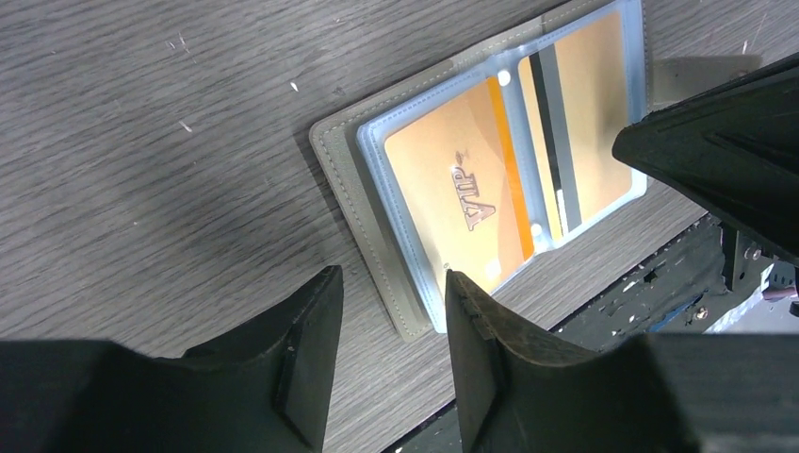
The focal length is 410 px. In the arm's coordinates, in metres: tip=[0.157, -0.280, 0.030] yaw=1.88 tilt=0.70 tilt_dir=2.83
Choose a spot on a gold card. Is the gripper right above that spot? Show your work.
Gold card: pixel (450, 151)
Going straight down, the gripper lands at: (373, 262)
Gap right in the image ≈ 0.028 m
Gap up in the image ≈ 0.044 m
Image right, in the arm's axes = (cos(yaw), sin(yaw)) = (cos(1.88), sin(1.88)) = (-0.304, 0.953)
Image up, in the arm's axes = (-sin(yaw), cos(yaw)) = (-0.953, -0.304)
Move = gap right * image right + gap up * image up = 0.028 * (-0.304, 0.953) + 0.044 * (-0.953, -0.304) = (-0.050, 0.013) m
New position = tip + move = (0.157, -0.280) + (-0.050, 0.013) = (0.107, -0.267) m
Length of the move = sqrt((-0.050)^2 + 0.013^2) = 0.052 m
Lined up (within 0.02 m)? 0.052 >= 0.02, so no
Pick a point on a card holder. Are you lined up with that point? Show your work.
Card holder: pixel (475, 175)
Going straight down, the gripper lands at: (373, 262)
Gap right in the image ≈ 0.039 m
Gap up in the image ≈ 0.034 m
Image right, in the arm's axes = (cos(yaw), sin(yaw)) = (cos(1.88), sin(1.88)) = (-0.304, 0.953)
Image up, in the arm's axes = (-sin(yaw), cos(yaw)) = (-0.953, -0.304)
Move = gap right * image right + gap up * image up = 0.039 * (-0.304, 0.953) + 0.034 * (-0.953, -0.304) = (-0.044, 0.027) m
New position = tip + move = (0.157, -0.280) + (-0.044, 0.027) = (0.113, -0.253) m
Length of the move = sqrt((-0.044)^2 + 0.027^2) = 0.052 m
Lined up (within 0.02 m)? 0.052 >= 0.02, so no
